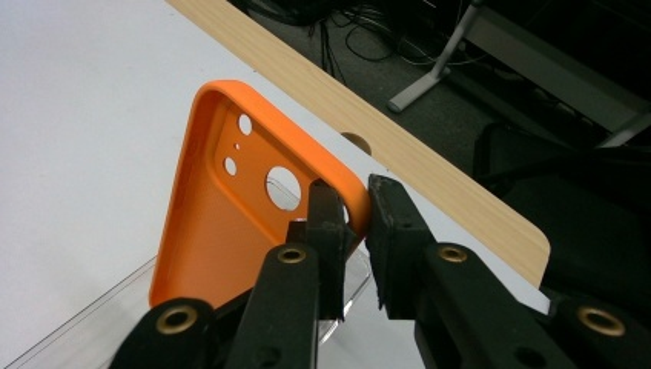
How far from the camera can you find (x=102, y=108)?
32.1cm

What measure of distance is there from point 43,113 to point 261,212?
312mm

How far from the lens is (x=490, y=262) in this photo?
1.053 feet

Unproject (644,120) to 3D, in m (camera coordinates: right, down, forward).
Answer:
(1.162, -0.230, 1.208)

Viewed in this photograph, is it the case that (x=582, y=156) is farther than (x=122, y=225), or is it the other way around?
(x=582, y=156)

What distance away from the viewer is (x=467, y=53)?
166.0cm

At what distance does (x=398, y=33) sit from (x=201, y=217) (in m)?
1.897

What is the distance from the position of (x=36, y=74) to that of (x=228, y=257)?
1.115 feet

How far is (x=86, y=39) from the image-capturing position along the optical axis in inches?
14.54

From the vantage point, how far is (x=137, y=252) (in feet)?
0.830

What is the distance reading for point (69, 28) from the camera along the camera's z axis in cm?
37.4

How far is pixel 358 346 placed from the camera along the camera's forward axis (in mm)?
251

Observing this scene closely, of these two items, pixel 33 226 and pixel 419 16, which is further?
pixel 419 16

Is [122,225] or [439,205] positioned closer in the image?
[122,225]

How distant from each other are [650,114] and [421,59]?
3.038 ft

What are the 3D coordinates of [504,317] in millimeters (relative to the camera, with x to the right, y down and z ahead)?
(28, 21, 52)

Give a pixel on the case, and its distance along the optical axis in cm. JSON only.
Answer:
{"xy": [232, 202], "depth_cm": 11.9}

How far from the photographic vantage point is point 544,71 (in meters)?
1.331
